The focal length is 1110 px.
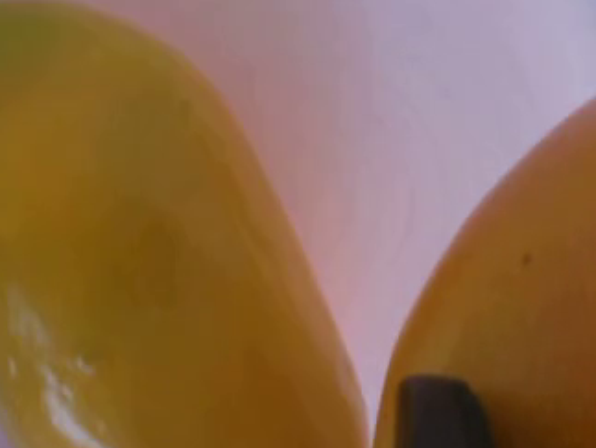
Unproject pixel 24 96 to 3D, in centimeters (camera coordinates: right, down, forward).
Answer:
(-4.7, -2.2, 19.1)

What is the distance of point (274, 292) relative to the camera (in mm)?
199

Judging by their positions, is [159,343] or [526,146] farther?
[526,146]

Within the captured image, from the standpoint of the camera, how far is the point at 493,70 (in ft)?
0.74

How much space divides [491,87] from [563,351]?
130mm

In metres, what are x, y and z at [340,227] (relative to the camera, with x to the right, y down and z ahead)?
(0.009, 0.001, 0.238)

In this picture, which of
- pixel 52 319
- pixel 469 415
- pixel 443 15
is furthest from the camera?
pixel 443 15

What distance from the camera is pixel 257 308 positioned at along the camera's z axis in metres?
0.20

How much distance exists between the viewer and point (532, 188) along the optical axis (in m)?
0.12

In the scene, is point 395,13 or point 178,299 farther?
point 395,13

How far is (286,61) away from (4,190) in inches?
2.76

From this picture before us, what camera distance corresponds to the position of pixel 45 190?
0.19m

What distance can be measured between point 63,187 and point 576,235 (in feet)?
0.34

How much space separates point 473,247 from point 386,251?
0.386 ft

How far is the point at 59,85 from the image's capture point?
0.19 meters

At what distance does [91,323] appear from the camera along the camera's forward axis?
188 mm

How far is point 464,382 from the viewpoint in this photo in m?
0.11

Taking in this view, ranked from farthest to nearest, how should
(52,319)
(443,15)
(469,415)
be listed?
(443,15) → (52,319) → (469,415)

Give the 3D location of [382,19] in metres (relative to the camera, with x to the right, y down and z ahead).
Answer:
(0.017, -0.042, 0.227)

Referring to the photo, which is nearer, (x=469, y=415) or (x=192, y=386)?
(x=469, y=415)

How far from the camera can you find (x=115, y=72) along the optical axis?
193 millimetres

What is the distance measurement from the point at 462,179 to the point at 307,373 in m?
0.06

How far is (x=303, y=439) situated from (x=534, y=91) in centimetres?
8.4
